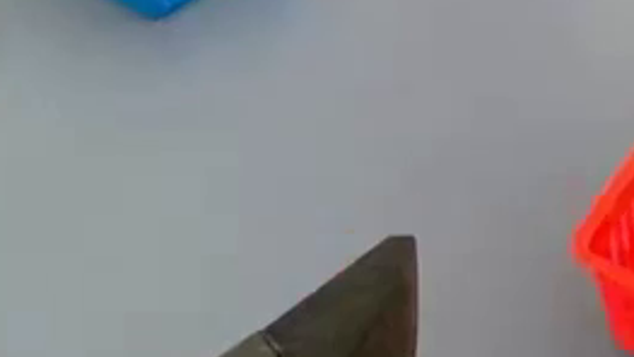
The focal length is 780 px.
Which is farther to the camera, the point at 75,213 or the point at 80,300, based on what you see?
the point at 75,213

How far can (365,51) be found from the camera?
1.189 ft

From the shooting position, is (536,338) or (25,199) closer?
(536,338)

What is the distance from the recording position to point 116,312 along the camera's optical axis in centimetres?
29.3

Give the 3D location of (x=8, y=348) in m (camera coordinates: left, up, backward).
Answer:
(0.102, -0.057, -0.293)

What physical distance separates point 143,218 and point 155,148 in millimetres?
38

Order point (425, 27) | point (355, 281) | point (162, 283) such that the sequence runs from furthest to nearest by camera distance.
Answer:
1. point (425, 27)
2. point (162, 283)
3. point (355, 281)

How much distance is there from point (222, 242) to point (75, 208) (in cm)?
6.5

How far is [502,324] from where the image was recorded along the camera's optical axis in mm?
258

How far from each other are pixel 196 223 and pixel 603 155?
0.527ft

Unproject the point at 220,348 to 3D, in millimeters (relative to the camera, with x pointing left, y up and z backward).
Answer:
(30, -56, -275)

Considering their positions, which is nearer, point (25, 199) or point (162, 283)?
point (162, 283)

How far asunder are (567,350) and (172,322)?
13.5 cm

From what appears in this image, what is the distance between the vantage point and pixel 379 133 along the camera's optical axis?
327 millimetres

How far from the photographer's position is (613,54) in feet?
1.090

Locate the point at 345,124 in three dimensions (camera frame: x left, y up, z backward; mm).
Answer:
(-13, 23, -333)

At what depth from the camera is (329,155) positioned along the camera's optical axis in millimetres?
324

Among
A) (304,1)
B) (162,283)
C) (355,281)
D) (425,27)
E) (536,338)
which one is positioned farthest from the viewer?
(304,1)

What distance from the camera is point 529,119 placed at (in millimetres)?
316

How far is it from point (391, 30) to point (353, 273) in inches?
11.44

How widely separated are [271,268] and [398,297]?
20.7 centimetres

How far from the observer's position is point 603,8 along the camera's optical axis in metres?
0.353

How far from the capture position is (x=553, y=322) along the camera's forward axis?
255 millimetres
